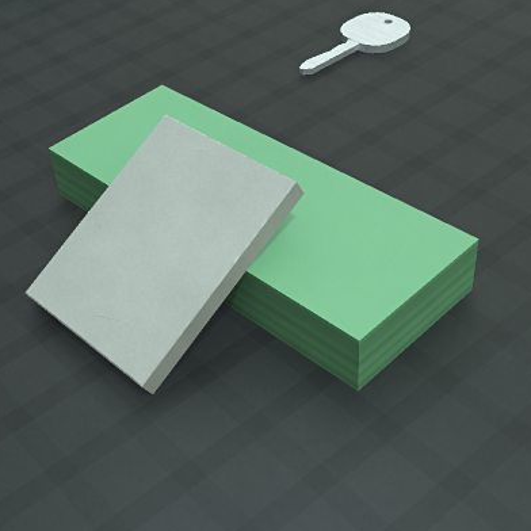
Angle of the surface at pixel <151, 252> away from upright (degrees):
63
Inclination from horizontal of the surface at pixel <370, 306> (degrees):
0
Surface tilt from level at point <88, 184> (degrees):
90
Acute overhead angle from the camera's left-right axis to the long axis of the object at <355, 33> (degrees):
42
